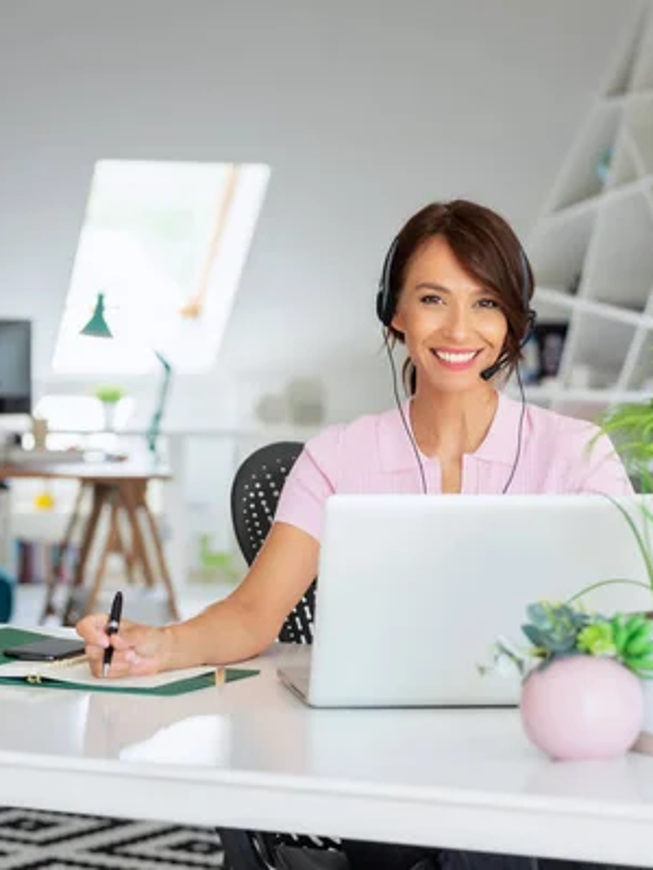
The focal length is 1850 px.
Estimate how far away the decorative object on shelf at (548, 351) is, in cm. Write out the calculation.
Opposite edges: (552, 321), (541, 380)
Real size across the view ≈ 29.6 cm
Size in pixels = √((552 - 541)² + (380 - 321)²) = 60 px
Depth = focal length · real size / size in pixels = 1850 · 29.6 / 60 = 912.7 cm
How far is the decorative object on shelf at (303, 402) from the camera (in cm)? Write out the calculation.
Opposite edges: (305, 378), (305, 426)
Real size across the view ≈ 25.8 cm
Size in pixels = 426 - 378 = 48 px
Depth = focal length · real size / size in pixels = 1850 · 25.8 / 48 = 994.4 cm
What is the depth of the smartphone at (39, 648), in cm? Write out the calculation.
Opposite edges: (3, 650), (84, 650)
Real size across the view ≈ 9.3 cm
Size in pixels = 84 - 3 = 81 px
Depth = focal length · real size / size in pixels = 1850 · 9.3 / 81 = 212.4 cm
